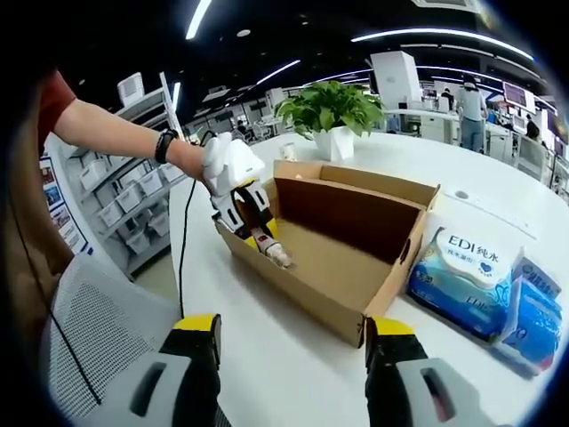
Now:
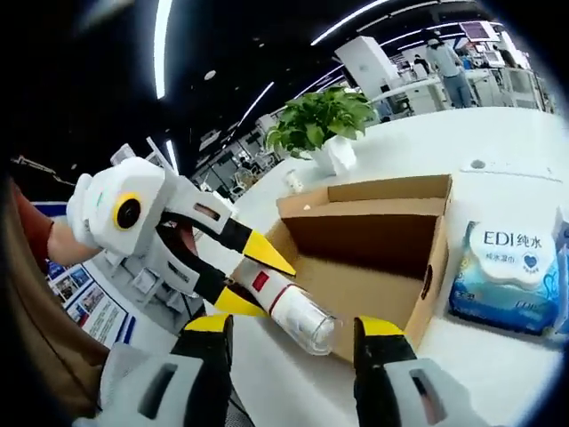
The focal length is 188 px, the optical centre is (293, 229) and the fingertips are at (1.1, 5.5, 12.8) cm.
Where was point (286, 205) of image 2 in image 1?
[281, 168]
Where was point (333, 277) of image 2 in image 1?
[309, 242]
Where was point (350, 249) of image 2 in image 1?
[331, 221]
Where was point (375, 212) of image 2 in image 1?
[366, 191]
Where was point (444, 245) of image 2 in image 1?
[419, 232]
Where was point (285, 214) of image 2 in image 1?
[279, 175]
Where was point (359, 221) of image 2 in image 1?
[350, 196]
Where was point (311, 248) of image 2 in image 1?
[293, 213]
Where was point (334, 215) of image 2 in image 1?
[328, 185]
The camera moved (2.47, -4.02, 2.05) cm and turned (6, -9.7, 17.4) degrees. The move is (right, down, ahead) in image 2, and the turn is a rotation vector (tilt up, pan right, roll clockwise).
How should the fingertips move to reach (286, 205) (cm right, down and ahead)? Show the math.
Match in image 1: (281, 168)
Lens distortion: too large to triangulate
Depth by eye ≈ 37.5 cm
Right of the camera = (x - centre x) × depth / focal length = (286 - 293) × 37.5 / 188 = -1.4 cm
Down from the camera = (y - centre y) × depth / focal length = (205 - 229) × 37.5 / 188 = -4.8 cm
From the fingertips = (right, down, depth) - fingertips = (-1.4, -4.8, 37.5) - (1.1, 5.5, 12.8) = (-2.5, -10.3, 24.7) cm
Between the fingers? no
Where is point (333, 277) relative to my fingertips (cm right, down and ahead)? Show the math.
Match in image 1: (309, 242)
Lens distortion: too large to triangulate
Depth by eye ≈ 28.7 cm
Right of the camera ≈ 6.5 cm
Down from the camera ≈ 7.7 cm
From the fingertips = (right, down, depth) - fingertips = (6.5, 7.7, 28.7) - (1.1, 5.5, 12.8) = (5.4, 2.2, 15.9) cm
Between the fingers? no
